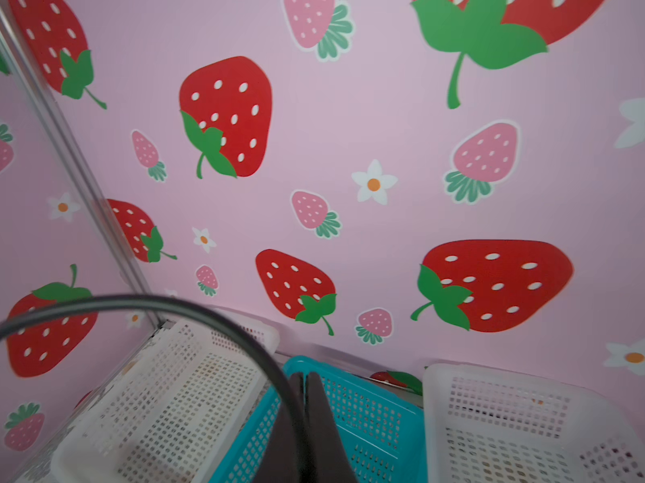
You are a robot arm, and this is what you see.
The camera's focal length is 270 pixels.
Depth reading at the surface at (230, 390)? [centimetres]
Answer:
Around 59.0 cm.
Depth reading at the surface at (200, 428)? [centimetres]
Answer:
Around 53.1 cm.
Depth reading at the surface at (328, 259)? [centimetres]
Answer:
Around 49.6 cm.
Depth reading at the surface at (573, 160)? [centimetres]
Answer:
Around 31.3 cm.
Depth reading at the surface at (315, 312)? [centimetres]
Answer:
Around 57.5 cm.
